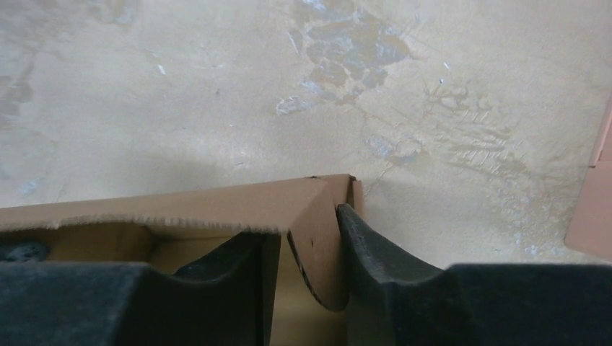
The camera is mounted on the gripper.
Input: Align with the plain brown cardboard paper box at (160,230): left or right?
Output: Hmm, left.
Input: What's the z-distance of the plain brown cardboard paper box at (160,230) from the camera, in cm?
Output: Somewhere near 25.8cm.
